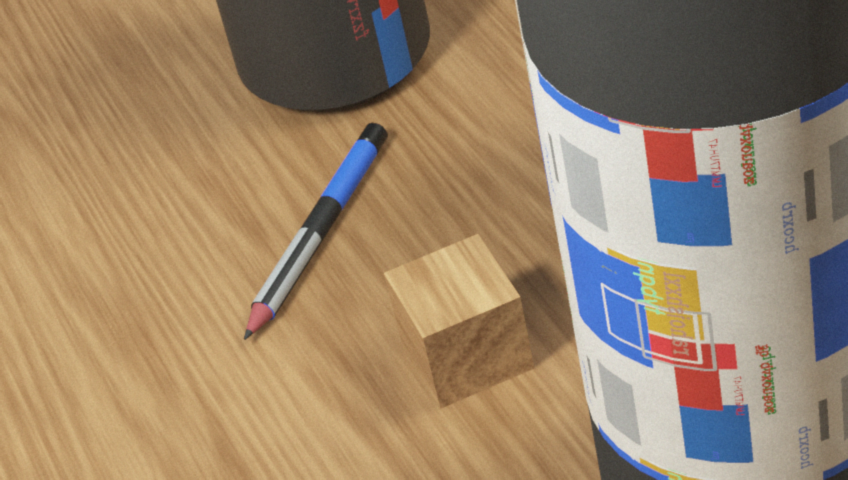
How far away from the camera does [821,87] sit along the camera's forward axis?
0.396 metres

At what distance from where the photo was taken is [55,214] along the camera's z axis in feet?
2.116

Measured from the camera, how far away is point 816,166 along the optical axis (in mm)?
408

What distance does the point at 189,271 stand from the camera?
2.022 ft

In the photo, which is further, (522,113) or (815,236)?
(522,113)

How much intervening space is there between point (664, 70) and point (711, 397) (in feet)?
0.298

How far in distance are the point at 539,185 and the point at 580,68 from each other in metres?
0.217

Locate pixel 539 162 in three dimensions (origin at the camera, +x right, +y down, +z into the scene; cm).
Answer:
(3.4, -2.3, 62.4)

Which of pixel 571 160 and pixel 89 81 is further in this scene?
pixel 89 81

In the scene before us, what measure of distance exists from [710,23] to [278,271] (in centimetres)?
24.3

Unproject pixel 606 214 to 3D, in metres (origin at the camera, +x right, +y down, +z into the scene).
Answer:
(0.037, -0.005, 0.426)

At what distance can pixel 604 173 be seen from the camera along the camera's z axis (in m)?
0.417

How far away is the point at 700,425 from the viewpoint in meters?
0.458

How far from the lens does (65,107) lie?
2.239ft

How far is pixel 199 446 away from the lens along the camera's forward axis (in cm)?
56.6

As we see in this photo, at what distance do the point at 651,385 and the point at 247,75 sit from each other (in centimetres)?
24.0

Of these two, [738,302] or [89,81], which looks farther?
[89,81]

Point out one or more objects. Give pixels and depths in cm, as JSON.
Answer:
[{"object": "block", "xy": [460, 320], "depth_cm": 54.4}]
